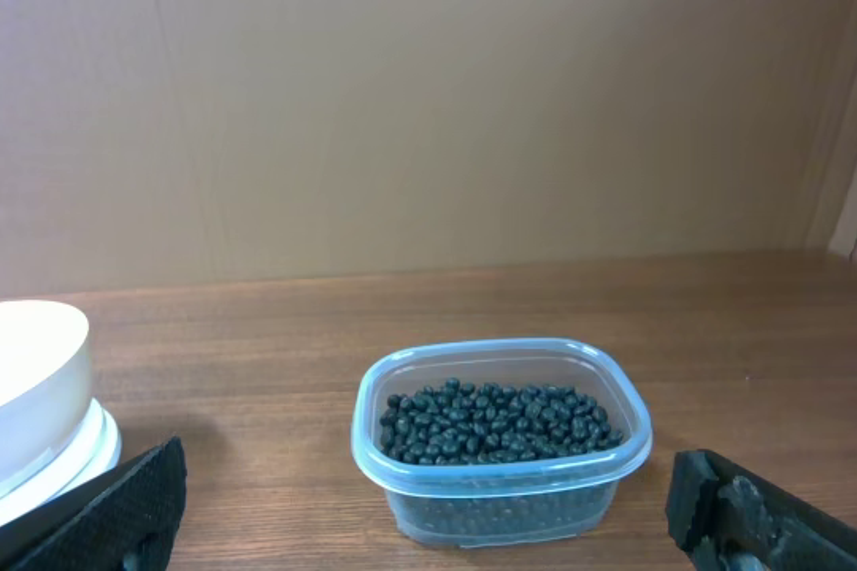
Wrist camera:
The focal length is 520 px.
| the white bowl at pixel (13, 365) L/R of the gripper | left |
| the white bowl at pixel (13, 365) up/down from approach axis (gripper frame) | 5 in down |
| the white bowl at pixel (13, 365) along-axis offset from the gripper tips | 9 in |
